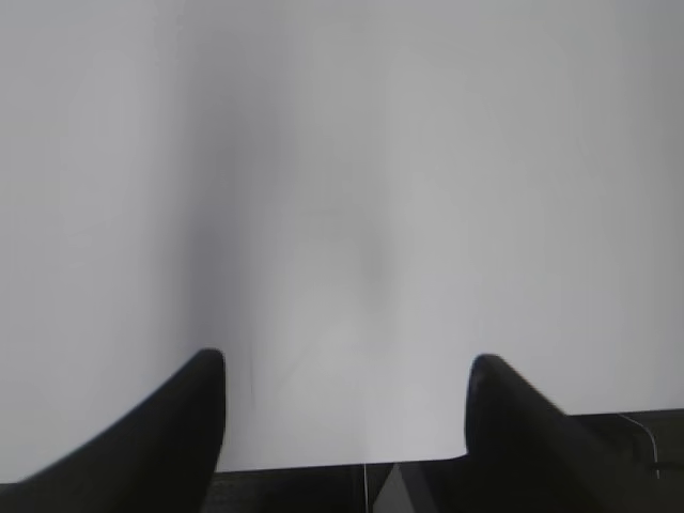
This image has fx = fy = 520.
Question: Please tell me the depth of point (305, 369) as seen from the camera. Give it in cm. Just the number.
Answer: 37.1

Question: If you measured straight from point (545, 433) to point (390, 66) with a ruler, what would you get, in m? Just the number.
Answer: 0.350

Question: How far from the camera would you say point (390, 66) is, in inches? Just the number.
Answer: 15.6

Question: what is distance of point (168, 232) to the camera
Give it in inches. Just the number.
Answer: 15.1

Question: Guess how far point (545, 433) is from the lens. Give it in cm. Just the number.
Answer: 8.6

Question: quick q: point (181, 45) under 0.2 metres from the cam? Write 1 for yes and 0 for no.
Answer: 0

